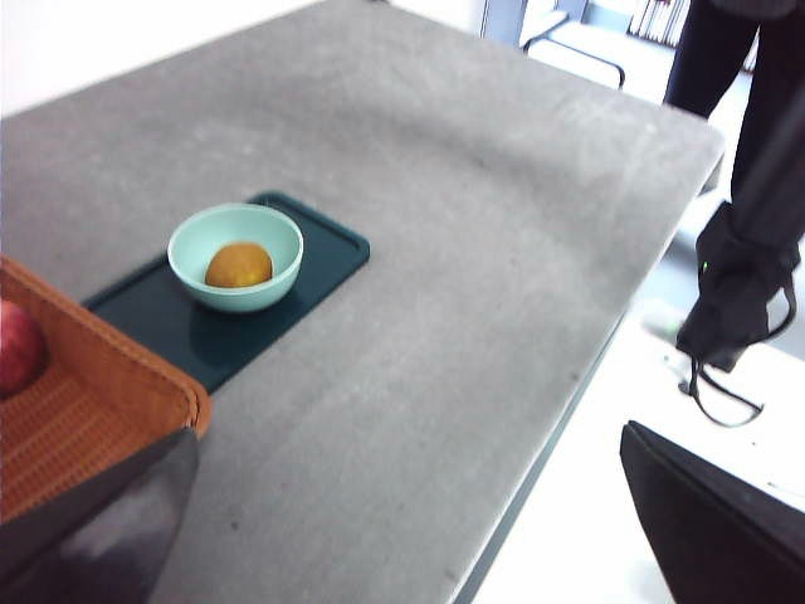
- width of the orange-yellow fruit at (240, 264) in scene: 6 cm
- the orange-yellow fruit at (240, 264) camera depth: 53 cm
